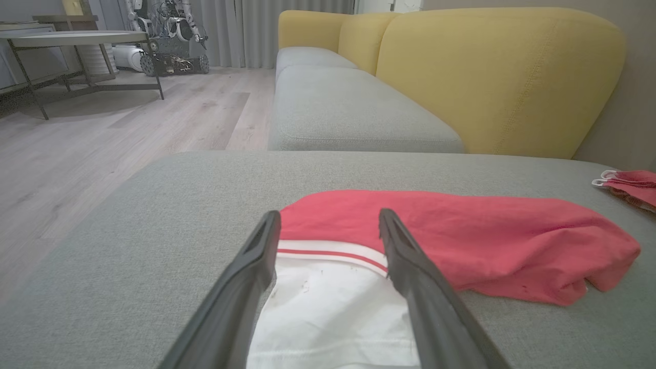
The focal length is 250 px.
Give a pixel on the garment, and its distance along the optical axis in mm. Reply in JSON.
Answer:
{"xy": [487, 246], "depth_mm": 244}

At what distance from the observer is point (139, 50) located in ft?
8.49

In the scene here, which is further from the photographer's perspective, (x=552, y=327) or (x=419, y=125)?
(x=419, y=125)

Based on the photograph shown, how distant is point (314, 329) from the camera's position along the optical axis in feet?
0.62

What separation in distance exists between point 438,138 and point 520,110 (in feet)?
0.68

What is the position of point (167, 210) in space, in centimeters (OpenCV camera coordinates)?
(-20.5, 1.9, 31.5)

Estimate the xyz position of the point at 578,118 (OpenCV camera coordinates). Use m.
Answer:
(0.685, -0.212, 0.650)

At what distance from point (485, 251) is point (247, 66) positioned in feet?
12.78

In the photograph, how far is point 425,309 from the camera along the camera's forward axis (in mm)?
65

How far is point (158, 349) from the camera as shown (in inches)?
7.34

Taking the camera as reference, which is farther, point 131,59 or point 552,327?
point 131,59

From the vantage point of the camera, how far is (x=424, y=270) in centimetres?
7.3

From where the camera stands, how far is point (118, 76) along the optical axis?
256.7cm

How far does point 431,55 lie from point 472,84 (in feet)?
1.00

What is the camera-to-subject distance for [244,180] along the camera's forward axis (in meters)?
0.38

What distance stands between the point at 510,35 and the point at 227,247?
847mm

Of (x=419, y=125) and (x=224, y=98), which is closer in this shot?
(x=419, y=125)

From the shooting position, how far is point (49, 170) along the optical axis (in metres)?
1.02
